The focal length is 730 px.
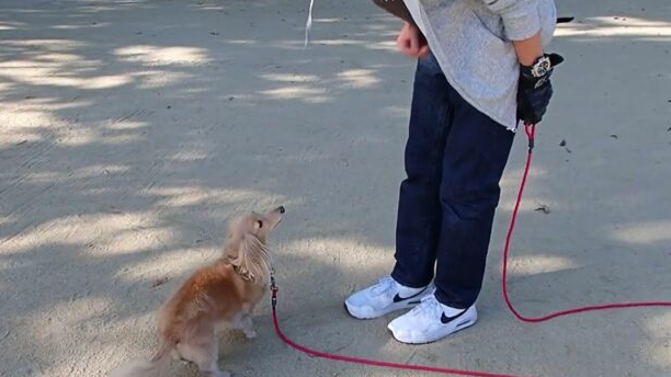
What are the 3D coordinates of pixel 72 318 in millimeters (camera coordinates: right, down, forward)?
(-875, 433, 2422)

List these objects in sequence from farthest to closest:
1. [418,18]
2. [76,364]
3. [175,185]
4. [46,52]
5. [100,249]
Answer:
1. [46,52]
2. [175,185]
3. [100,249]
4. [76,364]
5. [418,18]

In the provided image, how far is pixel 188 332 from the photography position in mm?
2044

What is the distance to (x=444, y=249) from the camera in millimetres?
2249

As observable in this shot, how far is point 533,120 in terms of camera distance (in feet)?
6.71

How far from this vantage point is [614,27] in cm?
628

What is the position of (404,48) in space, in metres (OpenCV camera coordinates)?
(0.20, -0.40, 2.10)

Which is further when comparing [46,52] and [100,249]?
[46,52]

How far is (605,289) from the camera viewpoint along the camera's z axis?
2612 mm

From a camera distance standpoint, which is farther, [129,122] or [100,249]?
[129,122]

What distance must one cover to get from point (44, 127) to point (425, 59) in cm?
261

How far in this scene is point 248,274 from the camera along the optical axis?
2.22m

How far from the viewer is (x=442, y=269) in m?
2.31

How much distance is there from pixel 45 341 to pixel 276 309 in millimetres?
757

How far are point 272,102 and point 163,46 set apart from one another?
1.60 metres

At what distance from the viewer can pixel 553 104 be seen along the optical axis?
4.43 meters

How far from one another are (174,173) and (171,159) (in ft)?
0.56

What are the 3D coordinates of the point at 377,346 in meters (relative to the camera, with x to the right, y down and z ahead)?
(0.14, 0.51, 2.34)

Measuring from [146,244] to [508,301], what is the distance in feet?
4.58

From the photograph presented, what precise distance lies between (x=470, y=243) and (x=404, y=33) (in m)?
0.65

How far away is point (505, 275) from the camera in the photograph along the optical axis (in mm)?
2672

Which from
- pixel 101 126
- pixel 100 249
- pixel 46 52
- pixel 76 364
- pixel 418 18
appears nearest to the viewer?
pixel 418 18
